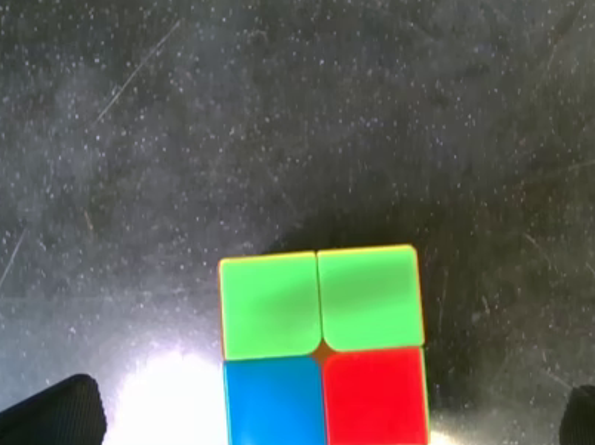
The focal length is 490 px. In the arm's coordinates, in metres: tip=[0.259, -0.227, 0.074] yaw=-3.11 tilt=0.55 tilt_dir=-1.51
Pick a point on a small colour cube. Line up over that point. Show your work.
Small colour cube: pixel (373, 379)
Where the gripper would land: (336, 368)
Error right in the image ~ 0.009 m
Error up in the image ~ -0.002 m
Image right, in the arm's axes = (cos(yaw), sin(yaw)) = (cos(-3.11), sin(-3.11)) = (-1.000, -0.032)
Image up, in the arm's axes = (-sin(yaw), cos(yaw)) = (0.032, -1.000)
Move = error right * image right + error up * image up = 0.009 * (-1.000, -0.032) + (-0.002) * (0.032, -1.000) = (-0.009, 0.002) m
New position = tip + move = (0.259, -0.227) + (-0.009, 0.002) = (0.250, -0.225) m
Length of the move = sqrt((-0.009)**2 + 0.002**2) = 0.009 m
Lined up before the move (within 0.02 m)? 0.009 < 0.02, so yes
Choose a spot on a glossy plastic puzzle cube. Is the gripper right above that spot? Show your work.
Glossy plastic puzzle cube: pixel (321, 309)
Where the gripper would land: (336, 368)
Error right in the image ~ -0.005 m
Error up in the image ~ 0.015 m
Image right, in the arm's axes = (cos(yaw), sin(yaw)) = (cos(-3.11), sin(-3.11)) = (-1.000, -0.032)
Image up, in the arm's axes = (-sin(yaw), cos(yaw)) = (0.032, -1.000)
Move = error right * image right + error up * image up = -0.005 * (-1.000, -0.032) + 0.015 * (0.032, -1.000) = (0.005, -0.015) m
New position = tip + move = (0.259, -0.227) + (0.005, -0.015) = (0.264, -0.242) m
Length of the move = sqrt(0.005**2 + (-0.015)**2) = 0.016 m
Lined up (within 0.02 m)? 0.016 < 0.02, so yes
